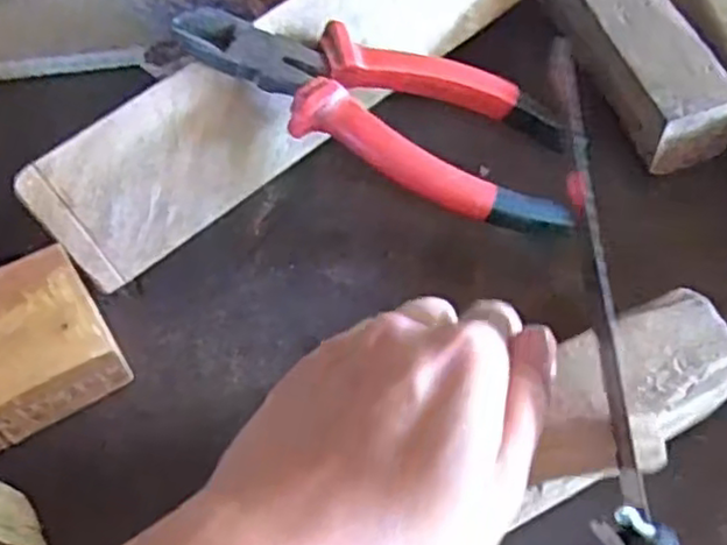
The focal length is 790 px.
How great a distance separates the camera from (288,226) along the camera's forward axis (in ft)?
1.194

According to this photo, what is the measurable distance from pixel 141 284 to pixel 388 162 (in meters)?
0.121

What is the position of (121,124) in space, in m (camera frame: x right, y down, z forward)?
(-0.097, -0.060, 0.322)

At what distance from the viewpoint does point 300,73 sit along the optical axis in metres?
0.332

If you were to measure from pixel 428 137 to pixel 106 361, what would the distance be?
0.594 ft

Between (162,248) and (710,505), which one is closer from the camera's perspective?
(710,505)

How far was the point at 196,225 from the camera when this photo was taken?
13.29 inches

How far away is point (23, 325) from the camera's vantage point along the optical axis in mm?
297

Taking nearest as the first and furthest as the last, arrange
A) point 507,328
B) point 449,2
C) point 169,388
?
point 507,328 < point 169,388 < point 449,2

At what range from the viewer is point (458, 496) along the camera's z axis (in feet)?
0.696

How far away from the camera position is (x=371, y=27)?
1.212 ft

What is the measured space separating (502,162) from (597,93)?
5.8cm

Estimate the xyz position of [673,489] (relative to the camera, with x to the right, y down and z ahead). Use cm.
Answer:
(11.8, 8.3, 29.6)

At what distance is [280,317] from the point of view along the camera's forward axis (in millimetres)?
341

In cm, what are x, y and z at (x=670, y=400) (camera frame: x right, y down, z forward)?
(10.2, 4.2, 26.0)

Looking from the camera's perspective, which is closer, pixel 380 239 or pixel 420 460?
pixel 420 460

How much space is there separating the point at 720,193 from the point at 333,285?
0.182 m

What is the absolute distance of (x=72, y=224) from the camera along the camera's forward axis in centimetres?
31.7

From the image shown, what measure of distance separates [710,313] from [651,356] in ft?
0.094

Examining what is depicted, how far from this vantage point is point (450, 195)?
0.332 m

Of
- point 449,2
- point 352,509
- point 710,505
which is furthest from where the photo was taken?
point 449,2

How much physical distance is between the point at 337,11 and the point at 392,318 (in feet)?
0.583

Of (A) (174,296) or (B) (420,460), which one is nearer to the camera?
(B) (420,460)
